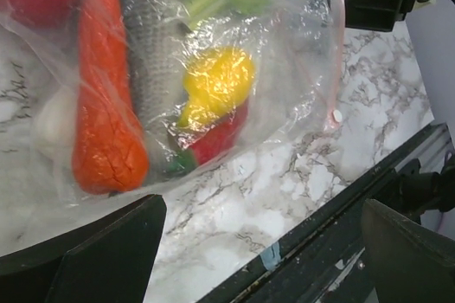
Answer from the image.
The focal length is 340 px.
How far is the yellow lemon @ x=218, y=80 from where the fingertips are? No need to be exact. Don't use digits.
Sixteen centimetres.
